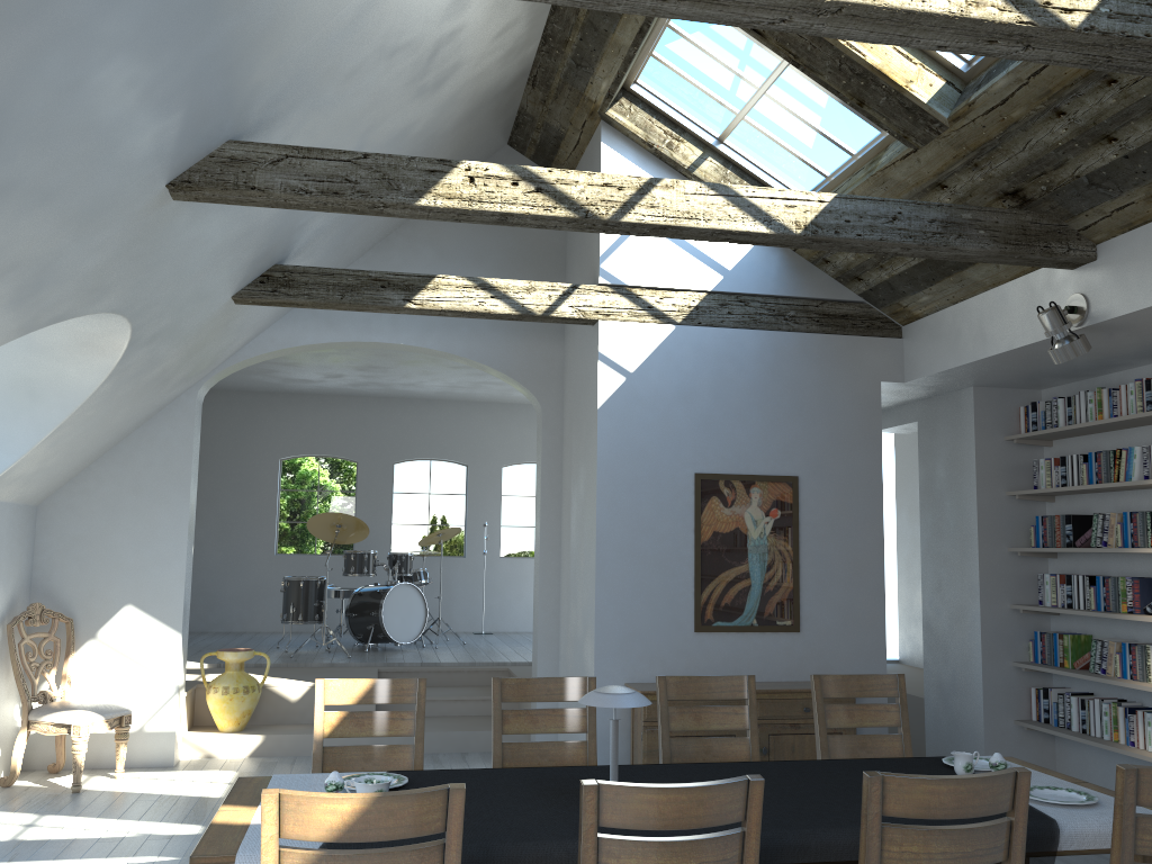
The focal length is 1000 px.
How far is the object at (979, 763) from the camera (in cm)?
390.3
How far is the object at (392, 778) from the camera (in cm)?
344.6
